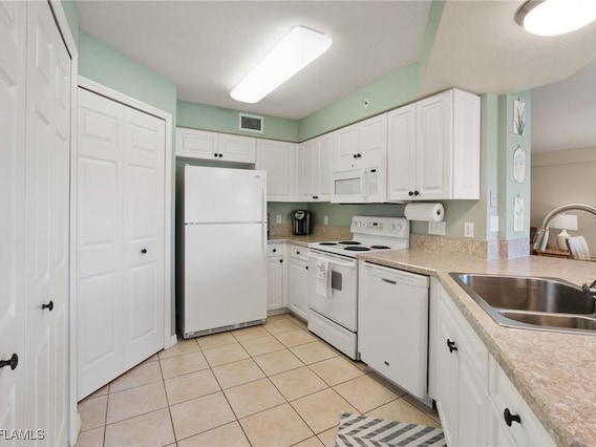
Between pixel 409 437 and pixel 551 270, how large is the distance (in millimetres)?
1287

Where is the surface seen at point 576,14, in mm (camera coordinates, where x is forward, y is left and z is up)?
(1221, -1119, 840)

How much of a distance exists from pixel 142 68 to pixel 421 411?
323cm

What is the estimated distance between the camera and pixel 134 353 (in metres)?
2.50

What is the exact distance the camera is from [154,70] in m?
2.68

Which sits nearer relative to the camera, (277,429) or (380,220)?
(277,429)

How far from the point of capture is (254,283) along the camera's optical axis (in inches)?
131

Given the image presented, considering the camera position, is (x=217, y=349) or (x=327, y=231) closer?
(x=217, y=349)

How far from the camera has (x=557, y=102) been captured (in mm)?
3358

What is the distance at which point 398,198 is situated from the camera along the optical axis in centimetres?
267

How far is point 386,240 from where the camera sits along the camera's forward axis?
3.02m

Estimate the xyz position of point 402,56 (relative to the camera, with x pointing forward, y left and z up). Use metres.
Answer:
(2.36, -0.80, 1.27)

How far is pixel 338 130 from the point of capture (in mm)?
3394

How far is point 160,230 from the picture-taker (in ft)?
8.89

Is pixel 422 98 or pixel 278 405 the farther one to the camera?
pixel 422 98

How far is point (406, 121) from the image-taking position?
2.57m

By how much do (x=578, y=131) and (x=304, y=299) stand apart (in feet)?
15.9

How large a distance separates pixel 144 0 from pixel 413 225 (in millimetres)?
2557

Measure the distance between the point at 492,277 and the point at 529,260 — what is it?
0.84 meters

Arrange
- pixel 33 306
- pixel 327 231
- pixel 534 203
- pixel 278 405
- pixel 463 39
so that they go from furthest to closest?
pixel 534 203 > pixel 327 231 > pixel 278 405 > pixel 463 39 > pixel 33 306

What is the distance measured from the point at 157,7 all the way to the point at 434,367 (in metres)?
2.71

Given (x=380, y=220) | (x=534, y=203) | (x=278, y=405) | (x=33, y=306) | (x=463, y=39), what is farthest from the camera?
(x=534, y=203)

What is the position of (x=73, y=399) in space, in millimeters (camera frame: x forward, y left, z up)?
(1713, 1195, -940)
